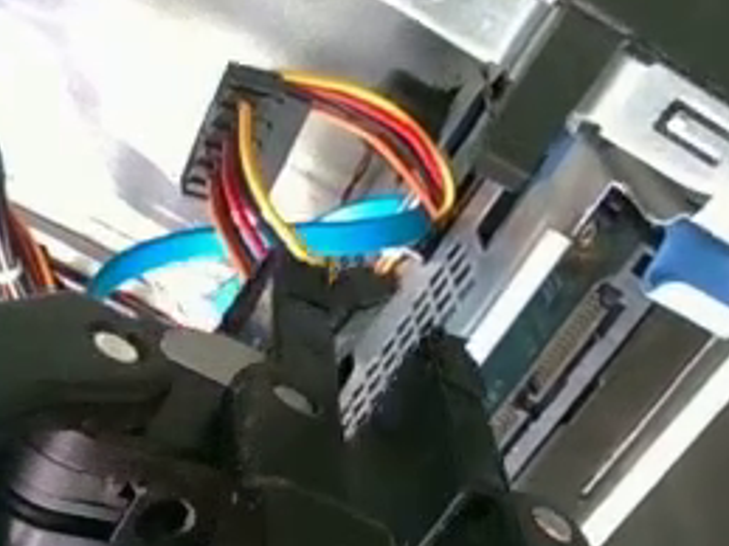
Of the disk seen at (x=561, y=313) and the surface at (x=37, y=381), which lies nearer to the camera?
The surface at (x=37, y=381).
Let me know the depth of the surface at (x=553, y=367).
20.1 centimeters.
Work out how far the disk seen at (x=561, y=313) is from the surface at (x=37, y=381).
12.0 centimeters.
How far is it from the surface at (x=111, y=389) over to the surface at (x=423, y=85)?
21.7 centimeters.
